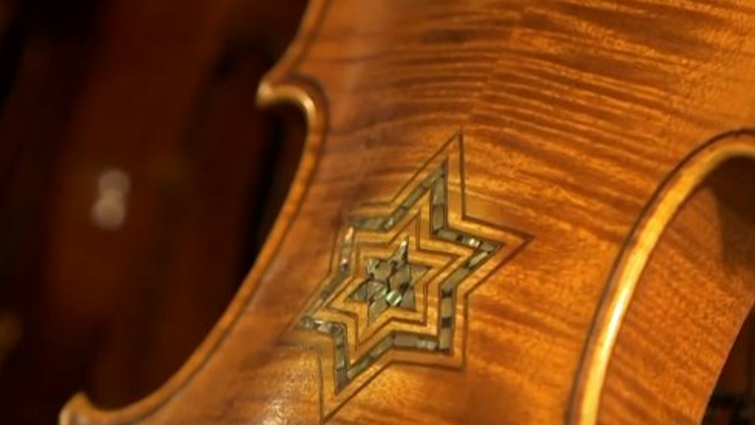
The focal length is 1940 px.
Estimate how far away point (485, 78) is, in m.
0.41
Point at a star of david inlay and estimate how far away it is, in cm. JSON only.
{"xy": [403, 280], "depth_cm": 40.3}
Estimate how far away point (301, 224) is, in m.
0.44
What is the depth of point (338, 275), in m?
0.42
